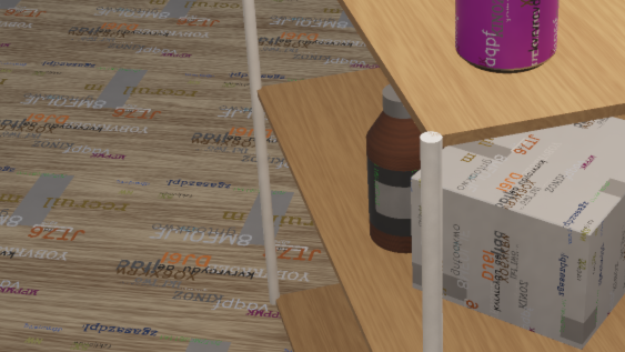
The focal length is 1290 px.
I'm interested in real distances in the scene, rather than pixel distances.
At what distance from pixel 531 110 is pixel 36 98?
1136 mm

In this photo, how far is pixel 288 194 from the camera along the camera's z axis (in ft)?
4.720

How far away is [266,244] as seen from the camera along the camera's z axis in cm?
123.6

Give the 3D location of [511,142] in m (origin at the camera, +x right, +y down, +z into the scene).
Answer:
(0.135, -0.023, 0.871)

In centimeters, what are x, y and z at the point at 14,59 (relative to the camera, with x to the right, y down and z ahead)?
(-40.1, -15.7, 175.6)

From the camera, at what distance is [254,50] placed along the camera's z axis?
1.124 m

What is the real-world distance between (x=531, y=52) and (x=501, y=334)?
259mm

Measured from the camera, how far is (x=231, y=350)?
4.004 feet

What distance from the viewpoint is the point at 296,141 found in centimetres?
106.6

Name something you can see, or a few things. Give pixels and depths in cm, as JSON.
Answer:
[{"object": "box", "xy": [551, 222], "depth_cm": 79.1}]

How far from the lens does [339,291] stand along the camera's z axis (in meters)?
1.275

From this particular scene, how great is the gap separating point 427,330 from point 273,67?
106.2cm

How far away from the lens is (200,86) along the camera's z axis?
5.462 ft

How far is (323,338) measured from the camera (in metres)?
1.217
